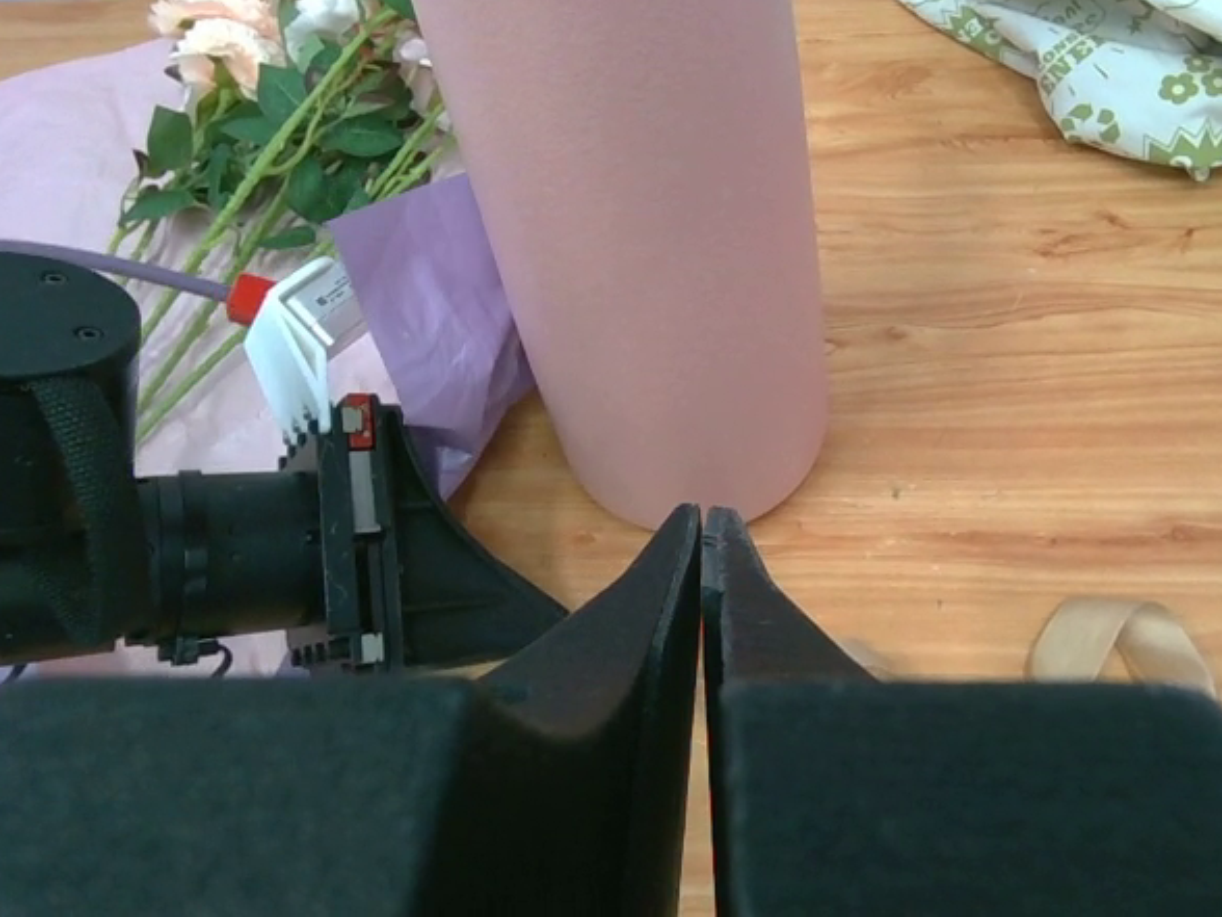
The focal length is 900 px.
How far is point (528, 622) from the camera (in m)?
0.353
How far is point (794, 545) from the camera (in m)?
0.397
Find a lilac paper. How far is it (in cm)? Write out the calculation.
Position in the image: (410, 242)
Opposite edges: (396, 198), (488, 439)
Size in the image = sqrt((488 - 396)^2 + (439 - 198)^2) = 258 px
Real size: about 10.4 cm
Distance from the camera = focal length * real size / size in the image = 900 * 10.4 / 258 = 36.3 cm
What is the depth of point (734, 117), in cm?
24.1
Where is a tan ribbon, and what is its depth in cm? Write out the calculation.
Position in the image: (1096, 626)
Opposite edges: (1039, 635), (1196, 650)
Size in the image = sqrt((1196 - 1039)^2 + (650 - 635)^2) = 158 px
Real size: about 6.1 cm
Distance from the camera = focal length * real size / size in the image = 900 * 6.1 / 158 = 34.7 cm
